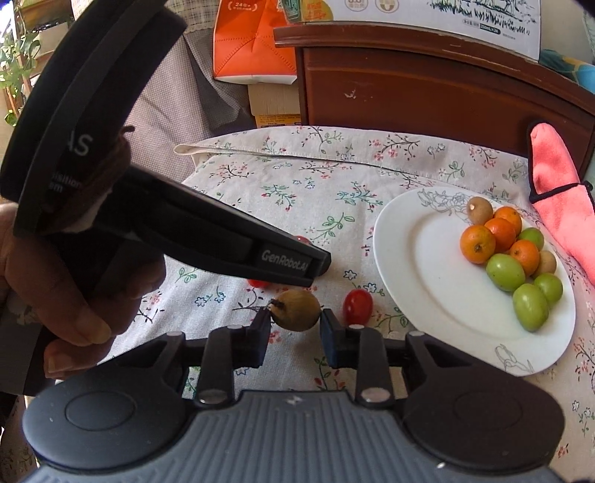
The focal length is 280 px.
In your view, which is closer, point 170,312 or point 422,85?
point 170,312

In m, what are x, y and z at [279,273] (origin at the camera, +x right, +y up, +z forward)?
(-0.005, -0.009, 0.103)

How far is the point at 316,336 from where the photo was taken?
173 mm

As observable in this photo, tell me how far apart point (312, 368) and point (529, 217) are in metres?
0.313

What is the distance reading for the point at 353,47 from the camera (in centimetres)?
26.4

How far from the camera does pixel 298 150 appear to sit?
13.59 inches

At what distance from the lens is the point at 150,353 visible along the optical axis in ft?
0.243

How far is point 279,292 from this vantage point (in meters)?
0.202

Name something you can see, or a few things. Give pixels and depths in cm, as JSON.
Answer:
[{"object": "brown longan", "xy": [299, 308], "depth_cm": 13.3}, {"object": "white plate", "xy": [420, 266], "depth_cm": 19.9}, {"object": "red cherry tomato", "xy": [357, 307], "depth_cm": 16.9}]

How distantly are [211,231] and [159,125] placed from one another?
524 millimetres

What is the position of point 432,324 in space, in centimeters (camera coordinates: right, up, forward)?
(8.6, -4.6, 15.3)

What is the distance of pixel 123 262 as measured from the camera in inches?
4.02

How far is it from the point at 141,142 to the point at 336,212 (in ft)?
1.539

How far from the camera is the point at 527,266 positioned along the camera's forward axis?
0.166 metres

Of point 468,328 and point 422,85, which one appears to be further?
point 422,85

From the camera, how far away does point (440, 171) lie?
30.2 centimetres

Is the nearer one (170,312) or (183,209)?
(183,209)

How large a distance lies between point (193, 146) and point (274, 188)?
192 millimetres
